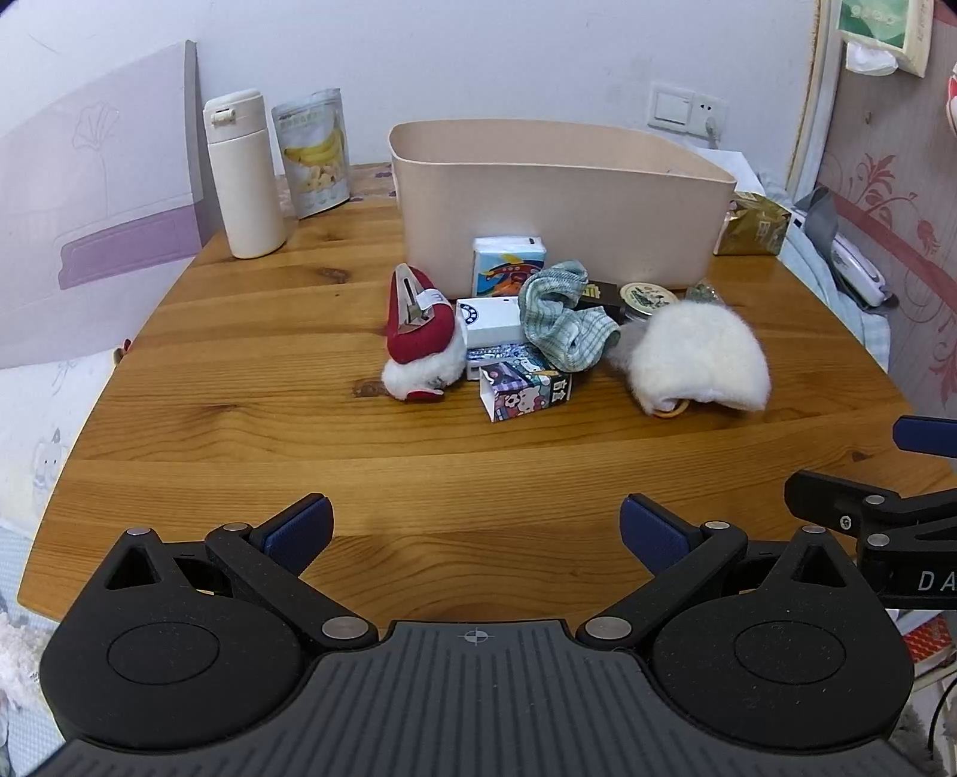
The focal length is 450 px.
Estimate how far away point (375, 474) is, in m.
0.234
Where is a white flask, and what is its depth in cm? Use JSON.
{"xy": [237, 135], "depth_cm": 32.6}
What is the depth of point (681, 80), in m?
0.605
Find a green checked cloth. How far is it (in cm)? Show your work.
Position in the image: (573, 338)
Endpoints: (538, 273), (592, 366)
Apparent size = sqrt((592 - 538)**2 + (366 - 273)**2) = 108 px
Physical size ~ 6.1 cm
Depth = focal length * physical size / apparent size = 450 * 6.1 / 108 = 25.4 cm
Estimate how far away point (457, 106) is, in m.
0.628
